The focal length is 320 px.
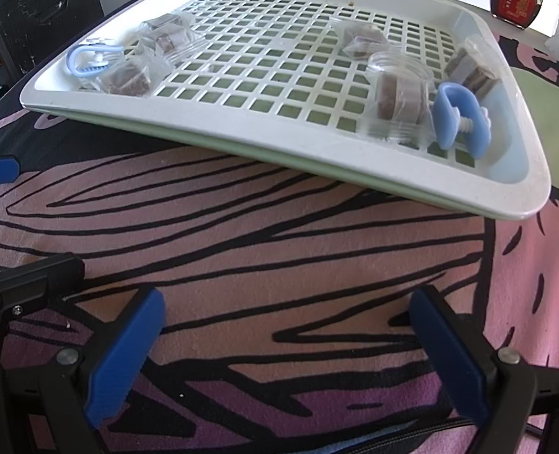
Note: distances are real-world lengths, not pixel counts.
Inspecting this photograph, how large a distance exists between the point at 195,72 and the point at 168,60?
0.026 m

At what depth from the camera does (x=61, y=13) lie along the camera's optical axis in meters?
0.316

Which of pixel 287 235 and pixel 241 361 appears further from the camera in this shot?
pixel 287 235

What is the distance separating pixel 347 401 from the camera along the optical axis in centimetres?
9.9

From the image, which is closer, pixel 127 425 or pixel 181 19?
pixel 127 425

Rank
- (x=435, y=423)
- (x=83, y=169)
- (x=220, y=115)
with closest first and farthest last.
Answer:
(x=435, y=423)
(x=220, y=115)
(x=83, y=169)

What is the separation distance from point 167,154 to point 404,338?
0.476 feet

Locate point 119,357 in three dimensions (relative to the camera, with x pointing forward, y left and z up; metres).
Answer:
(0.077, 0.045, -0.038)

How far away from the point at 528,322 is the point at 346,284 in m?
0.087

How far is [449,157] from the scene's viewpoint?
5.60 inches

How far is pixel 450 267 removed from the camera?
123 mm

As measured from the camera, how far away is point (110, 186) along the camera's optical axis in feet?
0.503

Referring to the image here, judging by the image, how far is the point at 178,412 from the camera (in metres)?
0.098

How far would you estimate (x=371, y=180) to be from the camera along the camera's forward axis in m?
0.111

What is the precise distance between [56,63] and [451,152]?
26.8cm

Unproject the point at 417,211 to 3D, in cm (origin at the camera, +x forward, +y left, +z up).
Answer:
(13.9, -6.4, 0.6)

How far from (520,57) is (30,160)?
44.1 centimetres

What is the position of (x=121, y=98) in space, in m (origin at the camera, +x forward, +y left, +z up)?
(0.131, 0.076, 0.059)

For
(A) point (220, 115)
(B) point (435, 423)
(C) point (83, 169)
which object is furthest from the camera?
(C) point (83, 169)

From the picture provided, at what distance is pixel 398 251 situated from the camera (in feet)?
0.423

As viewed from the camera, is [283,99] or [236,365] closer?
[236,365]

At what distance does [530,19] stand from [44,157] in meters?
0.587

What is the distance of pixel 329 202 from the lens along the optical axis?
0.144 metres
